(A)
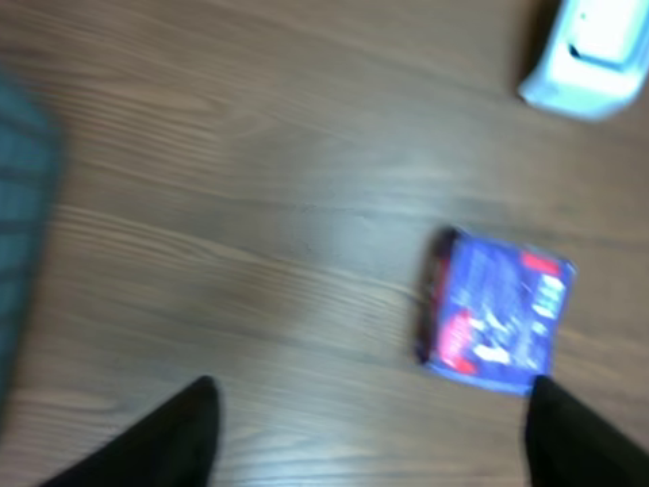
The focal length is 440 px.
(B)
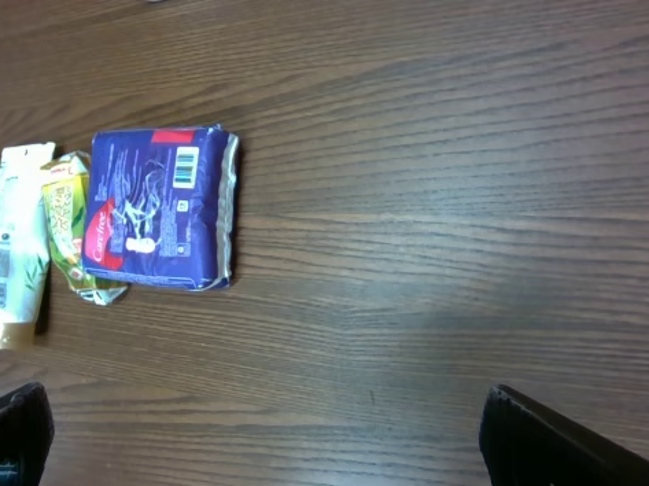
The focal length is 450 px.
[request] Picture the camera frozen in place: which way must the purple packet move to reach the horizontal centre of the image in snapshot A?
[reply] left
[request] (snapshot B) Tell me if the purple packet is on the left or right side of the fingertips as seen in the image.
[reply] left
